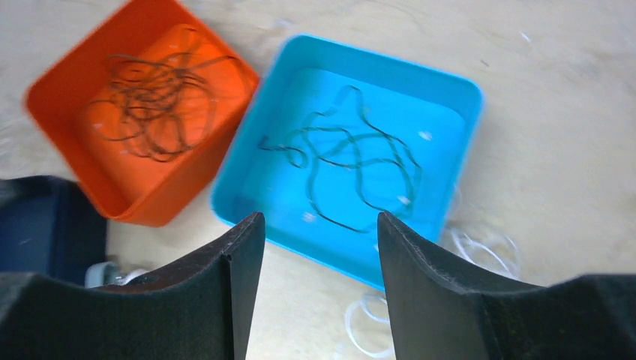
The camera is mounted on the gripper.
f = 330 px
Which way does the orange tray @ <144, 26> travel if it's shoved inward, toward the photo's middle, left or right?
A: right B: left
A
With pixel columns counted from the left edge, is the orange tray @ <144, 26>'s column minus the centre column positive or negative?
A: negative B: positive
A
